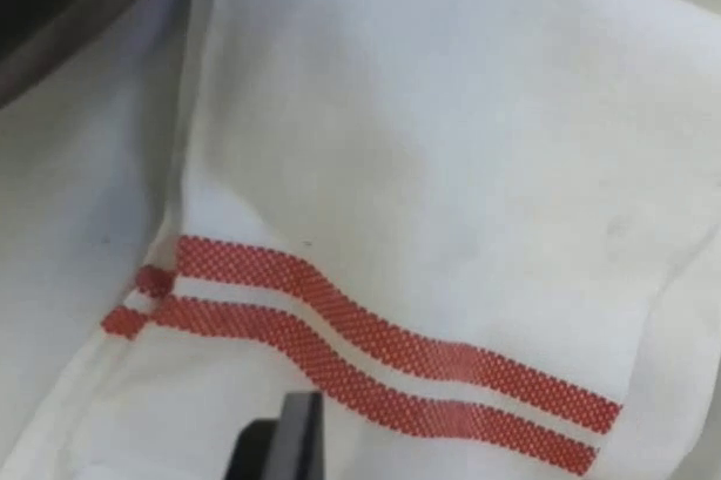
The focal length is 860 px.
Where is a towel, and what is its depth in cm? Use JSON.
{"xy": [478, 123], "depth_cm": 20.3}
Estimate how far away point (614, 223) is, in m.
0.218
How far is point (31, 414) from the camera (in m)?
0.222
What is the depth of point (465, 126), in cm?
20.3
